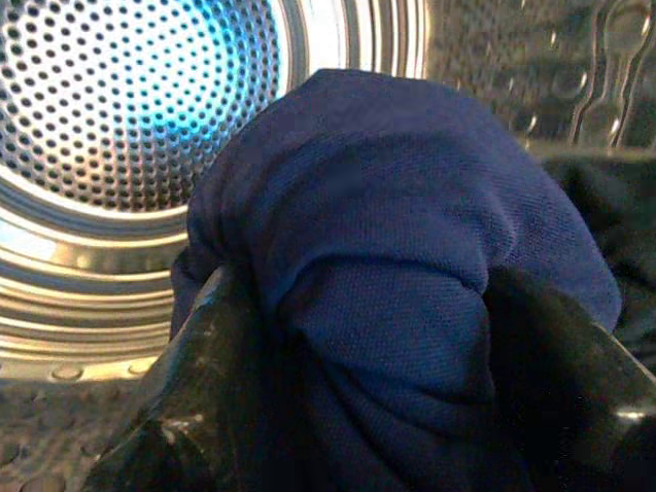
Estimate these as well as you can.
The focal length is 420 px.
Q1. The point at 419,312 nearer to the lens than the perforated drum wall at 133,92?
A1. Yes.

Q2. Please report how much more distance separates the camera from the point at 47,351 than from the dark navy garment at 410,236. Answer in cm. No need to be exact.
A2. Approximately 30 cm.

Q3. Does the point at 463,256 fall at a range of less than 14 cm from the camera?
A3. Yes.

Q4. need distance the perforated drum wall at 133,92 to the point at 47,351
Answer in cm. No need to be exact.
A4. Approximately 26 cm.

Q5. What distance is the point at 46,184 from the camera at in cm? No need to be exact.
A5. Approximately 41 cm.

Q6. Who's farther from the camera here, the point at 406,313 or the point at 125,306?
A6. The point at 125,306.

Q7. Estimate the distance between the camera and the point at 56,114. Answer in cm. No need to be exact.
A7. Approximately 40 cm.

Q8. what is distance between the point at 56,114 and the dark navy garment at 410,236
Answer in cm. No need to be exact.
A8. Approximately 44 cm.

